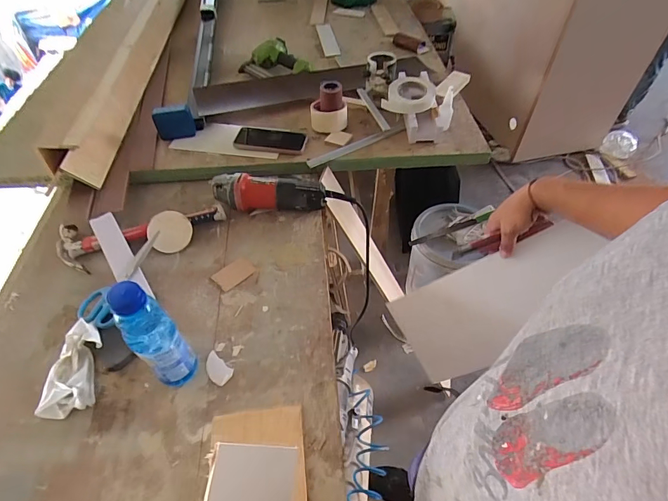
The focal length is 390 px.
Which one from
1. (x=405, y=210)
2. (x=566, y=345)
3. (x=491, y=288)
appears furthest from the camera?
(x=405, y=210)

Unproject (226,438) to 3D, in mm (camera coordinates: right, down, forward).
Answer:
(-154, 268, 530)

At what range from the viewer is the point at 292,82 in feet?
3.57

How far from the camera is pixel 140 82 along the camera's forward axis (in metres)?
1.08

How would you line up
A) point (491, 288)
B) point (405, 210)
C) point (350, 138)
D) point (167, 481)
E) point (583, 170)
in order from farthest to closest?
point (583, 170), point (405, 210), point (350, 138), point (491, 288), point (167, 481)

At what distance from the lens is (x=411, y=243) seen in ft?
4.60

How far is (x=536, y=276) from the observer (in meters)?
0.68

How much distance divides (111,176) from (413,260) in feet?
3.42

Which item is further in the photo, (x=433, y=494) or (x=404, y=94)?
(x=404, y=94)

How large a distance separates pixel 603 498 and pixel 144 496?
0.54 m

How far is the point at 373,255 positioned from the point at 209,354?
0.54 meters

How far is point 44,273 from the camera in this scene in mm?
730

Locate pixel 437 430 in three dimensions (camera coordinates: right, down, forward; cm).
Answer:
(10.8, 19.0, 39.9)

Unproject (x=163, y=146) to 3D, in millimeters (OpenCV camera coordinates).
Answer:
(-414, -250, 941)

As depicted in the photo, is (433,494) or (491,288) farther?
(491,288)

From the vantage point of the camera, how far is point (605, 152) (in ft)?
7.88

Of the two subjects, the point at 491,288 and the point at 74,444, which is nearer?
the point at 74,444

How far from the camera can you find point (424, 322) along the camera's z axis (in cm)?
74.1

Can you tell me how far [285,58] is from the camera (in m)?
1.20

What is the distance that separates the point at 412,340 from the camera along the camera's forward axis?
74.9 centimetres

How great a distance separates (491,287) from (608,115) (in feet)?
7.42

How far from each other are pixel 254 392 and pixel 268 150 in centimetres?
56.0

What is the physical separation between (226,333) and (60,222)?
18.06 inches
